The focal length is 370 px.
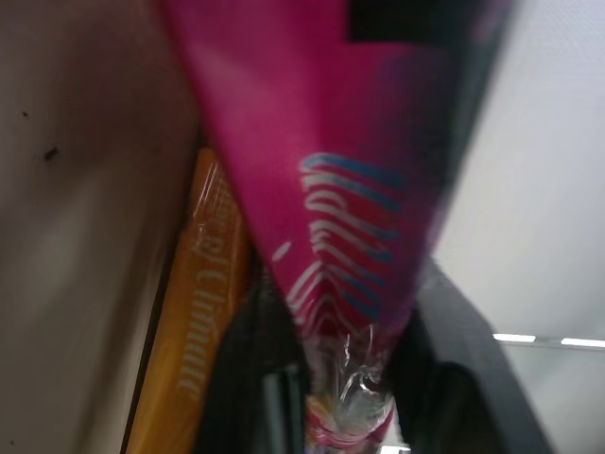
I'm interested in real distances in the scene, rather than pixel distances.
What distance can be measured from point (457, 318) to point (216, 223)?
67 mm

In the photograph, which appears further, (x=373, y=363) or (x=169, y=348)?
(x=169, y=348)

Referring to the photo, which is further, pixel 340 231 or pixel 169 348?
pixel 169 348

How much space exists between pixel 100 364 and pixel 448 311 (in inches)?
3.64

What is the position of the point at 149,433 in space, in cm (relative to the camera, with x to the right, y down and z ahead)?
(-4.0, 5.4, 9.7)

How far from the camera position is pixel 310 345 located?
0.224 ft

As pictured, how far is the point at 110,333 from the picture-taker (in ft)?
0.338

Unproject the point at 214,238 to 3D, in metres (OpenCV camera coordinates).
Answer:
(-0.025, 0.003, 0.105)

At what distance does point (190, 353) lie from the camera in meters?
0.100

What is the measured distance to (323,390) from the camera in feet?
0.238

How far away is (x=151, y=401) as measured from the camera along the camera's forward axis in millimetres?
101

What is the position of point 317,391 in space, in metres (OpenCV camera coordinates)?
(0.003, 0.032, 0.073)

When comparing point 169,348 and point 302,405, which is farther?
point 169,348

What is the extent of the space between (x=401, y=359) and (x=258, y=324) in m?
0.027

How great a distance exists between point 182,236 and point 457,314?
77 millimetres

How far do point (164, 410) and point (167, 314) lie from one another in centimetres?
2.5

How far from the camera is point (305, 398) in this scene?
0.068 meters

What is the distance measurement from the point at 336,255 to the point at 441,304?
2.3 cm

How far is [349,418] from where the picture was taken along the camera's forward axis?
75 mm

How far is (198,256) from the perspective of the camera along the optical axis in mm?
105

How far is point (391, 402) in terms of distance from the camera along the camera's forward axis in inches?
2.99
